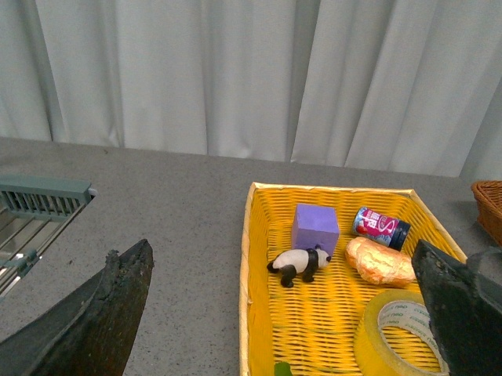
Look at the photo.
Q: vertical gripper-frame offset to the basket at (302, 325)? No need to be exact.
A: down 26cm
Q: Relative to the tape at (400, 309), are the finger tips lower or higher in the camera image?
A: higher
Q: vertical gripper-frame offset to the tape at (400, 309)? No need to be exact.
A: down 23cm
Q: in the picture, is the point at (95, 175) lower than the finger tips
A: no
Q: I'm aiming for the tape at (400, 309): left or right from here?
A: right
